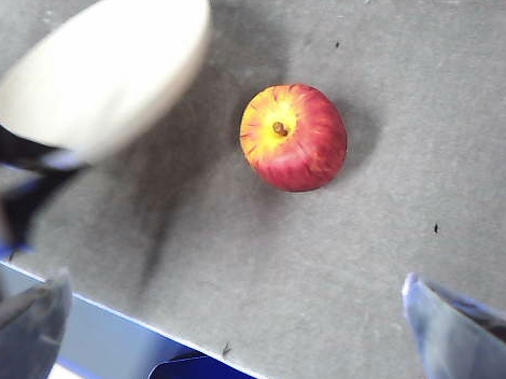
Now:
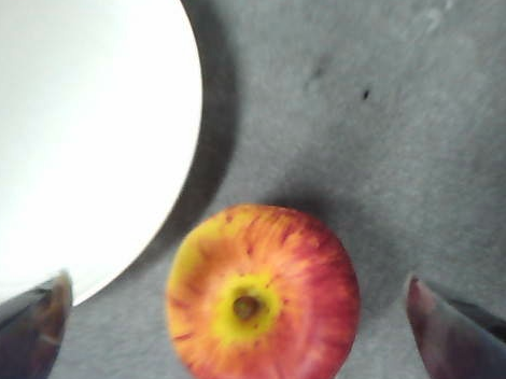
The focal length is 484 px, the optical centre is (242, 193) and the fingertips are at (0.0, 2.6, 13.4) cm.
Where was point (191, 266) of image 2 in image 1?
[248, 115]
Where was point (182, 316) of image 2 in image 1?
[249, 140]
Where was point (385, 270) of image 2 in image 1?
[367, 129]
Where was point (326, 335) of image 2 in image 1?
[319, 121]
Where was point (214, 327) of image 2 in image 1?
[265, 139]
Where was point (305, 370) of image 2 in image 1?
[312, 140]
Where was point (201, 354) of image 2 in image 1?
[261, 153]
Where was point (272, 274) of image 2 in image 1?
[288, 105]
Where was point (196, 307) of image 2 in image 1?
[255, 133]
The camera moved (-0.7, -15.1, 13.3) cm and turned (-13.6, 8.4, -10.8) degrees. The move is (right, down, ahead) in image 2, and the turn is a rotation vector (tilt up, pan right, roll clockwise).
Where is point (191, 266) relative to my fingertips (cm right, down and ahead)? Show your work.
In image 1: (248, 115)
Lens distortion: small
Without the rotation = (248, 115) rotated by (13.6, -8.4, 10.8) degrees = (202, -15)
Parallax in y = -15 − 266 = -281 px
Pixels from centre = -15 − 193 = -208 px
Depth = (focal length × move down − pixels from centre × move ahead) ÷ parallax = (484 × (-15.1) − (-208) × 13.3) ÷ (-281) = (-7308.4 − (-2766.4)) ÷ (-281) = -4542 ÷ (-281) = 16.2 cm
Right of the camera = (x − centre x) × depth ÷ focal length = (191 − 242) × 16.2 ÷ 484 = -1.7 cm
Down from the camera = (y − centre y) × depth ÷ focal length = (266 − 193) × 16.2 ÷ 484 = 2.4 cm
Offset = (right, down, depth) − fingertips = (-1.7, 2.4, 16.2) − (0.0, 2.6, 13.4) = (-1.7, -0.2, 2.8) cm
Would closing now pinch that exact spot? no
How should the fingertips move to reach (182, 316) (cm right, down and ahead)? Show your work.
In image 1: (249, 140)
Lens distortion: small
Without the rotation = (249, 140) rotated by (13.6, -8.4, 10.8) degrees = (198, 13)
Parallax in y = 13 − 316 = -303 px
Pixels from centre = 13 − 193 = -180 px
Depth = (focal length × move down − pixels from centre × move ahead) ÷ parallax = (484 × (-15.1) − (-180) × 13.3) ÷ (-303) = (-7308.4 − (-2394)) ÷ (-303) = -4914.4 ÷ (-303) = 16.2 cm
Right of the camera = (x − centre x) × depth ÷ focal length = (182 − 242) × 16.2 ÷ 484 = -2.0 cm
Down from the camera = (y − centre y) × depth ÷ focal length = (316 − 193) × 16.2 ÷ 484 = 4.1 cm
Offset = (right, down, depth) − fingertips = (-2.0, 4.1, 16.2) − (0.0, 2.6, 13.4) = (-2.0, 1.5, 2.8) cm
Would closing now pinch that exact spot? no
